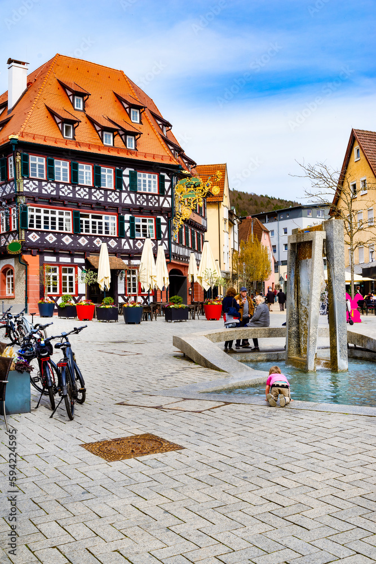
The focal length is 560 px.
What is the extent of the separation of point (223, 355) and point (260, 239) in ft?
226

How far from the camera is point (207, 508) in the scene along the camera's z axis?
374 centimetres

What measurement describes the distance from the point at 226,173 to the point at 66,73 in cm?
2165

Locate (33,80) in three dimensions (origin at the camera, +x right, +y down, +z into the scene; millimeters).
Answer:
(-10962, -14302, 39938)

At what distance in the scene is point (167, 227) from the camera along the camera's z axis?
38.4 metres

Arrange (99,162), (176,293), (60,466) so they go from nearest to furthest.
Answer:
(60,466) → (99,162) → (176,293)

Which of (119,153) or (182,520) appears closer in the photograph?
(182,520)

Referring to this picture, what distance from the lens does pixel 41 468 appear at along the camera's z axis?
4.67 meters

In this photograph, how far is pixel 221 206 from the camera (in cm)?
5416

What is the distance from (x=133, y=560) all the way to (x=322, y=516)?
4.15 feet

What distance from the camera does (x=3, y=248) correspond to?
33312mm

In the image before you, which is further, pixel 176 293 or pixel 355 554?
pixel 176 293

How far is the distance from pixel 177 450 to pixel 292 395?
3.69 meters

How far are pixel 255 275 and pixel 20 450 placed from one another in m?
59.7

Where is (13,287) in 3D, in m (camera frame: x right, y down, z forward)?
(-10.37, 0.35, 33.50)

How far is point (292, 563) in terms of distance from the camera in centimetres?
298

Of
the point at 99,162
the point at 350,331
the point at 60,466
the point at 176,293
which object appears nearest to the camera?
the point at 60,466

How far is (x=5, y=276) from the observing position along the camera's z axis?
34.4 meters

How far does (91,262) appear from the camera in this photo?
34.3 meters

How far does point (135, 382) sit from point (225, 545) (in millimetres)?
6080

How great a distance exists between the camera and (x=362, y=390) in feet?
28.4

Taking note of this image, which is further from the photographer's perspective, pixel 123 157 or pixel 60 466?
pixel 123 157

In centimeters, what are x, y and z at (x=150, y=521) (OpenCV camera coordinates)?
(-23, 150, 354)
